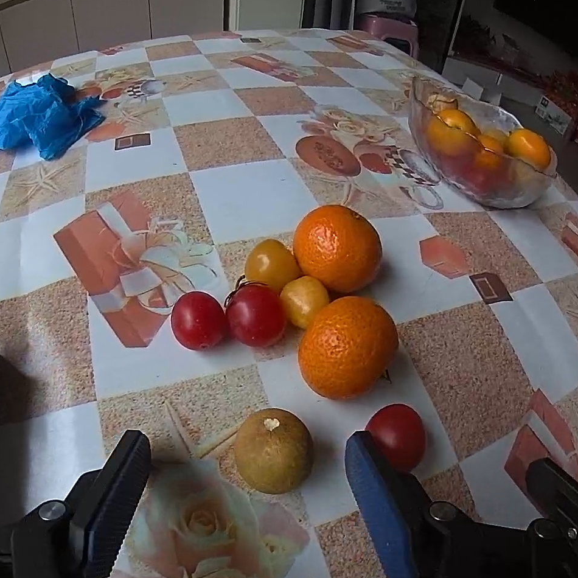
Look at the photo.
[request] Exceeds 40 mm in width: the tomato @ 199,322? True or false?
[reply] false
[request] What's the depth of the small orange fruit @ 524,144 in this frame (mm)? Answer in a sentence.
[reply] The small orange fruit @ 524,144 appears at a camera distance of 188 mm.
